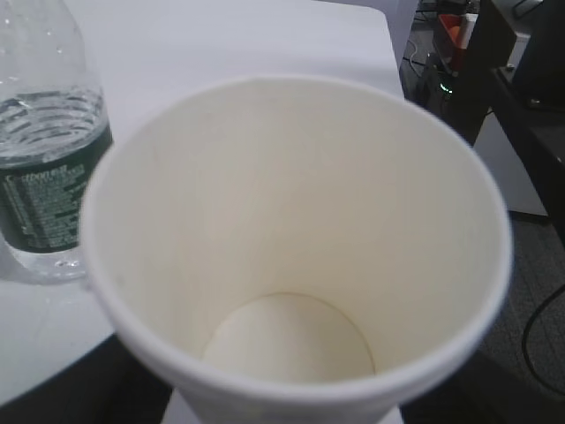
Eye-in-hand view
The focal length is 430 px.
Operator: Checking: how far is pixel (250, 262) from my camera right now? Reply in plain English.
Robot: 5.2 inches or so.
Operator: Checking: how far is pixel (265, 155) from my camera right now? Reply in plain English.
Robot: 4.3 inches or so.
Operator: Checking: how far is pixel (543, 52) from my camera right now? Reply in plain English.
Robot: 12.4 inches or so.
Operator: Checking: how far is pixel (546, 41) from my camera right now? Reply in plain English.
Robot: 12.1 inches or so.
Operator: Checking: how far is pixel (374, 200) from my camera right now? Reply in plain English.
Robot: 4.3 inches or so.
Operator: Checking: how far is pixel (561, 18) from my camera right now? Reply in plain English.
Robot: 11.4 inches or so.
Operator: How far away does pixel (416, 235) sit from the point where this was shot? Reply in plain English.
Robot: Looks like 4.0 inches.
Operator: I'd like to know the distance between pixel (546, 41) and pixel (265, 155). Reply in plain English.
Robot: Best guess: 11.5 inches.
